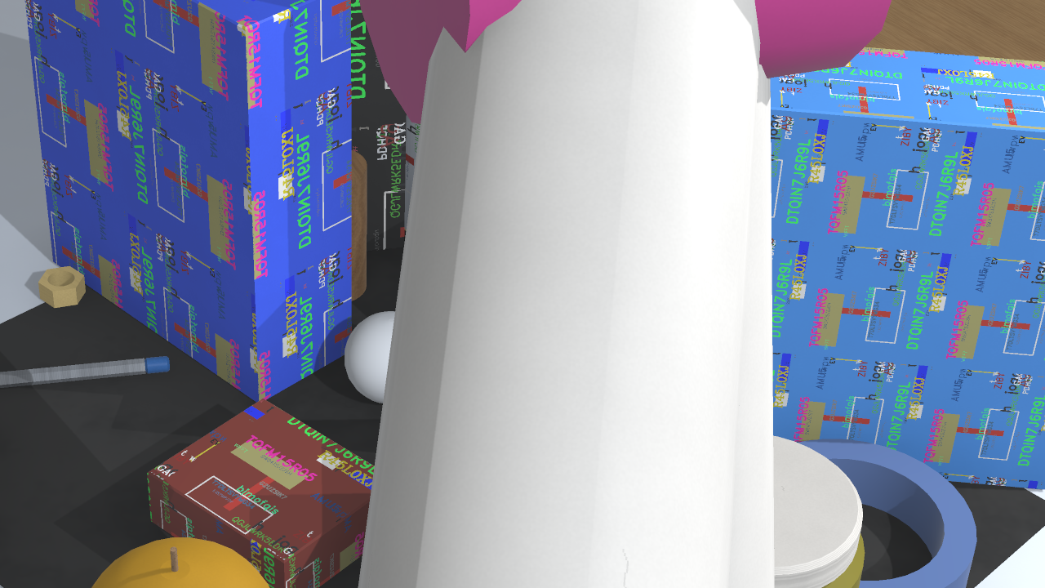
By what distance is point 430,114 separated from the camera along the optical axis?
429 mm

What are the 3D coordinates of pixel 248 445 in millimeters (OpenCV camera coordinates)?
(-117, 65, 863)

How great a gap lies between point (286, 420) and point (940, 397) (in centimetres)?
28.6

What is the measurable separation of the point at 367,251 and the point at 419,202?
616 millimetres

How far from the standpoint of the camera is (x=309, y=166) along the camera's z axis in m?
0.883

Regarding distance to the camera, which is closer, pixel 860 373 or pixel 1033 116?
pixel 1033 116

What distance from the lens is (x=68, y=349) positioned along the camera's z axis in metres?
0.957

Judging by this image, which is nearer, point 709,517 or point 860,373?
point 709,517

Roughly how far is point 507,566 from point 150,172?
1.900ft

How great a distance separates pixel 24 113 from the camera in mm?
1128

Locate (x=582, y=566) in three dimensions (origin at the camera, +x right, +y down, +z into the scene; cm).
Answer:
(1.1, 5.0, 36.7)

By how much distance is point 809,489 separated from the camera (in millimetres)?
717

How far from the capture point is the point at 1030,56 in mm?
2657

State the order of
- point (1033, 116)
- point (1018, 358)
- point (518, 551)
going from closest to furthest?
point (518, 551) < point (1033, 116) < point (1018, 358)

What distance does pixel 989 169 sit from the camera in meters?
0.813

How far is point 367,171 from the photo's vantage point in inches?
39.57

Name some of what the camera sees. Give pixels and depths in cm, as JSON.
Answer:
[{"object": "box", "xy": [268, 496], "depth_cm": 83.7}]

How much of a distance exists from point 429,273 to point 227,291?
51.5cm
